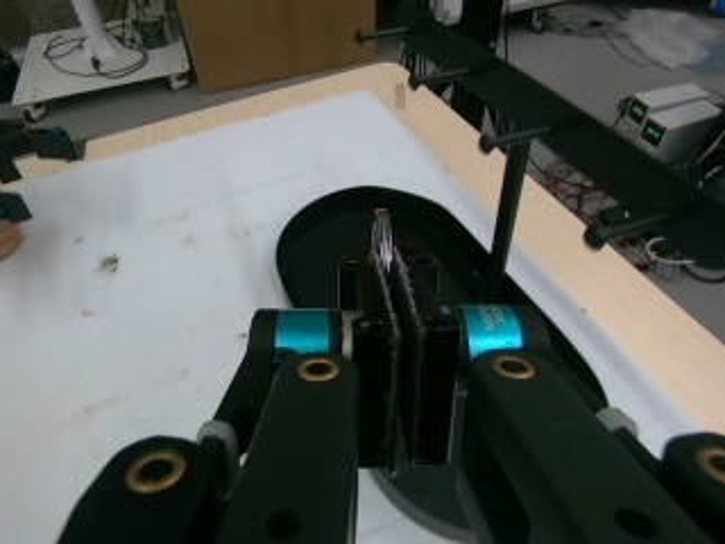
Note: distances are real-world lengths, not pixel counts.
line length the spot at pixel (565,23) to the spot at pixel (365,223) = 2225 millimetres
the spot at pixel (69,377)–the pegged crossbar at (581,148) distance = 365 millimetres
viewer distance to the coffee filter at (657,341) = No coffee filter in view
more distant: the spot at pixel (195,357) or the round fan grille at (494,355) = Not found
